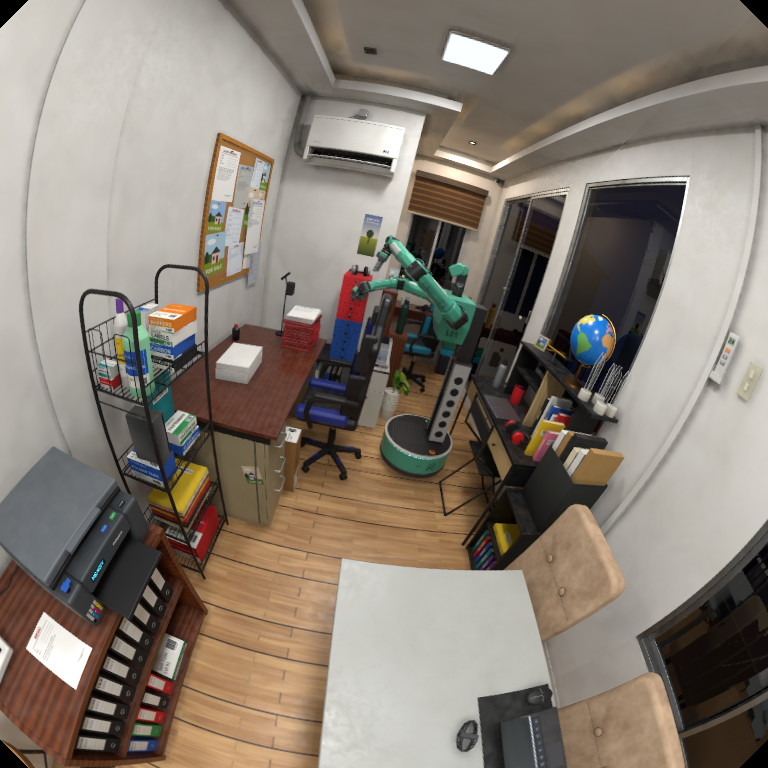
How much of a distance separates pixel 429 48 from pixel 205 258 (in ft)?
6.376

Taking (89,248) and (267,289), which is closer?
(89,248)

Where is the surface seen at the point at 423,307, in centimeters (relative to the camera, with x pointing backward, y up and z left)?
(-394.6, 98.1, -50.7)

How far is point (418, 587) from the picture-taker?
34.13 inches

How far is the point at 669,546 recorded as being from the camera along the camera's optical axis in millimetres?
776

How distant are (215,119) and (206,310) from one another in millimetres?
1109

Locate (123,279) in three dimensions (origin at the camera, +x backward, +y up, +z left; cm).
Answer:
(-92.2, 42.4, 105.6)

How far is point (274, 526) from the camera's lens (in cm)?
175.3

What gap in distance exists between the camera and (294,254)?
254.3 centimetres

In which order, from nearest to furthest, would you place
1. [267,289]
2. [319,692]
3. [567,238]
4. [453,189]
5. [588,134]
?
1. [319,692]
2. [588,134]
3. [567,238]
4. [267,289]
5. [453,189]

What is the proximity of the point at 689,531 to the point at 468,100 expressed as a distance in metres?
3.138

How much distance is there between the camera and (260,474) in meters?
1.508

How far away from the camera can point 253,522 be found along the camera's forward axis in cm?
171.6

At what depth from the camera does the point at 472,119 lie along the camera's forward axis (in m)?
2.159

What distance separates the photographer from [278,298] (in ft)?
8.959

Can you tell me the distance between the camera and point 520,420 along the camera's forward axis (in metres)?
1.973

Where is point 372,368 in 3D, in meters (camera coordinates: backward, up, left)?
(-1.871, 0.092, 0.068)

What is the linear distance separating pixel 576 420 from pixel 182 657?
2.284 m

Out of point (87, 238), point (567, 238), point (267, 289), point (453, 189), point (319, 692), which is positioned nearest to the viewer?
point (87, 238)

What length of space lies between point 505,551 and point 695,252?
1.827 m

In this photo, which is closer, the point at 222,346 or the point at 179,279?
the point at 179,279

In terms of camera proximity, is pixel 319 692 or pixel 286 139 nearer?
pixel 319 692

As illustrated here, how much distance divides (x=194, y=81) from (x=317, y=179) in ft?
5.101
